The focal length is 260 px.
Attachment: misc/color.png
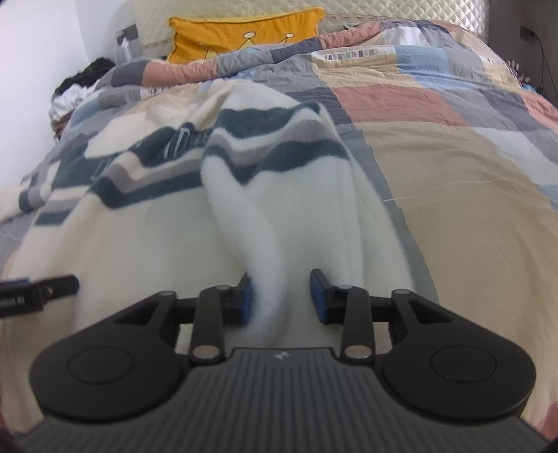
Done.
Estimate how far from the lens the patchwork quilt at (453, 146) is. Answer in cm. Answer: 30 centimeters
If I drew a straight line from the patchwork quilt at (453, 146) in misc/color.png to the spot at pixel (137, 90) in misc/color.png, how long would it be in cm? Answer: 86 centimeters
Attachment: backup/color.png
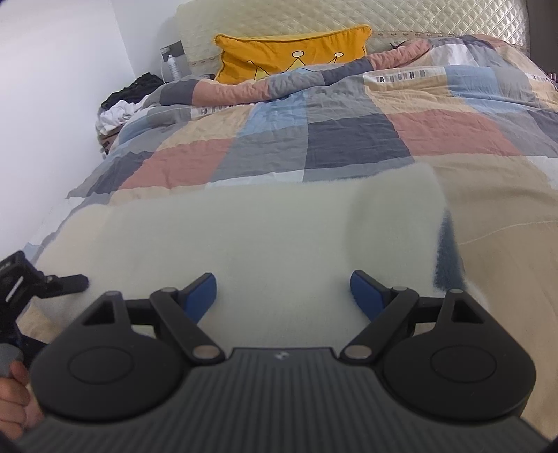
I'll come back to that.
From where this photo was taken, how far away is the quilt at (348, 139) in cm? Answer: 43 centimeters
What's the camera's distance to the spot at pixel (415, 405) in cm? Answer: 4 centimeters
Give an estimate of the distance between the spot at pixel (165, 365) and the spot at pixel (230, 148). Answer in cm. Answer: 52 centimeters
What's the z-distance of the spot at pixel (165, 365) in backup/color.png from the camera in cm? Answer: 5 centimeters
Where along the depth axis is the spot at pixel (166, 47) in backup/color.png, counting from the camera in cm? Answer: 117 centimeters
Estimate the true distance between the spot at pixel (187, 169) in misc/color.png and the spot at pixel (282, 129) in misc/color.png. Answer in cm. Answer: 12 centimeters
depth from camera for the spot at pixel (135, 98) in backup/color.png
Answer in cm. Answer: 112 centimeters
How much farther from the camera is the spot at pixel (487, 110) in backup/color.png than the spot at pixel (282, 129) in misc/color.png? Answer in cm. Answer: 16 centimeters
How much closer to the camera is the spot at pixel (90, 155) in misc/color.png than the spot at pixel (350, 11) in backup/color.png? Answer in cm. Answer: 44 centimeters
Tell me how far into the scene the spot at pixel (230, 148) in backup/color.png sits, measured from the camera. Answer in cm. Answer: 53 centimeters
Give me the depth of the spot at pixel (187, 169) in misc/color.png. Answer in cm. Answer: 30 centimeters
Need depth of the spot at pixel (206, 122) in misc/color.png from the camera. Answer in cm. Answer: 41 centimeters
